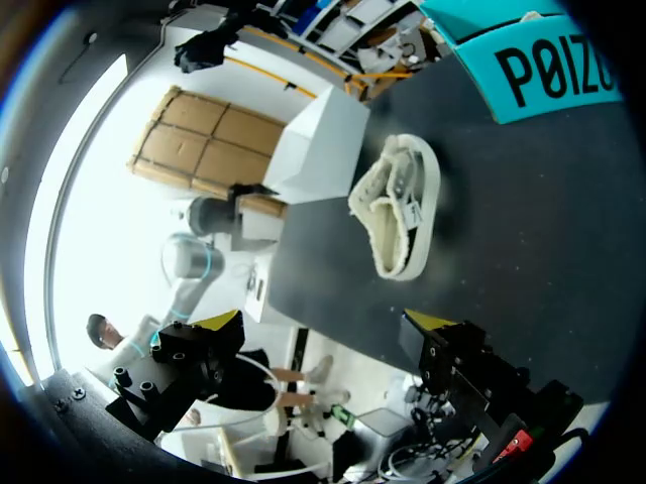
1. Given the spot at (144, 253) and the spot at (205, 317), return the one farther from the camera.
The spot at (205, 317), it's more distant.
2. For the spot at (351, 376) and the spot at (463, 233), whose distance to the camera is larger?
the spot at (351, 376)
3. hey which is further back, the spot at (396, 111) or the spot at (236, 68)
It would be the spot at (236, 68).
